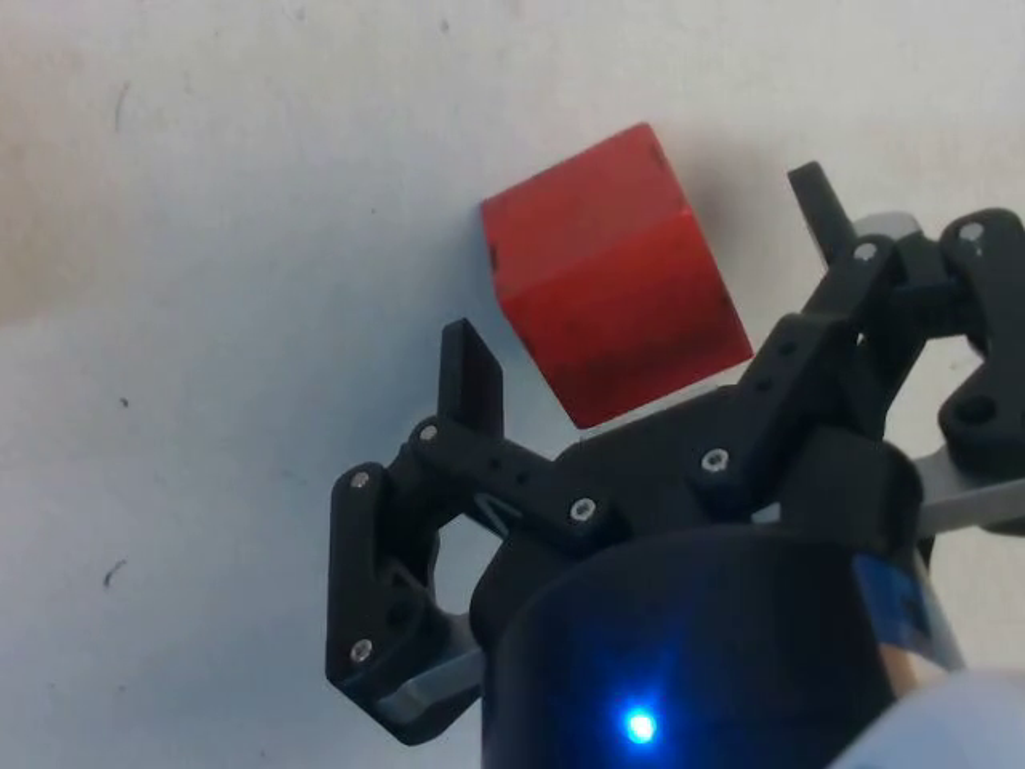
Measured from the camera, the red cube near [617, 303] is 0.228 m away.
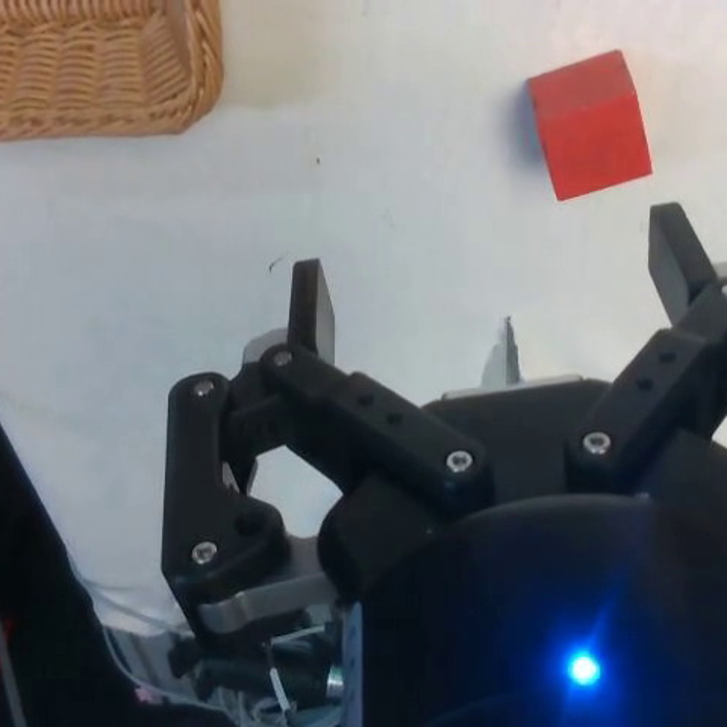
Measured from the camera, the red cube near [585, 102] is 0.454 m away.
